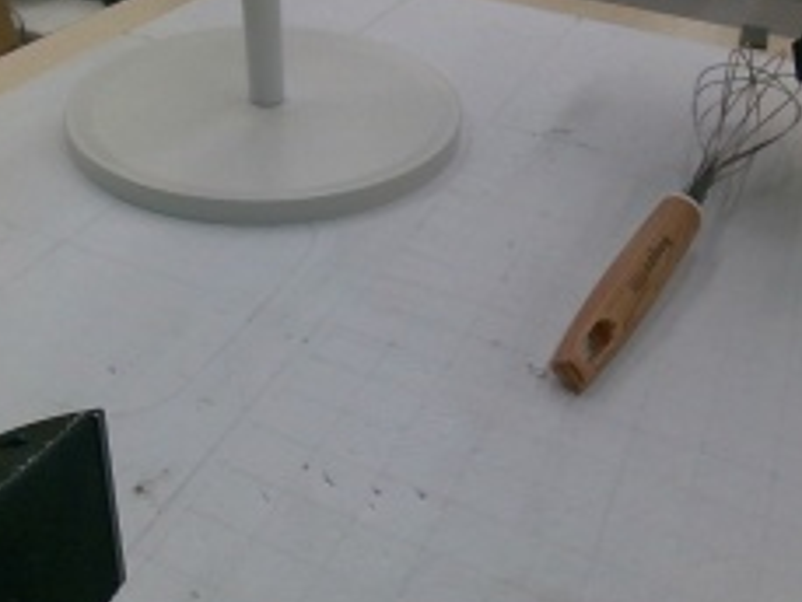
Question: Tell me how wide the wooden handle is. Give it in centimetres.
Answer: 2.3 cm.

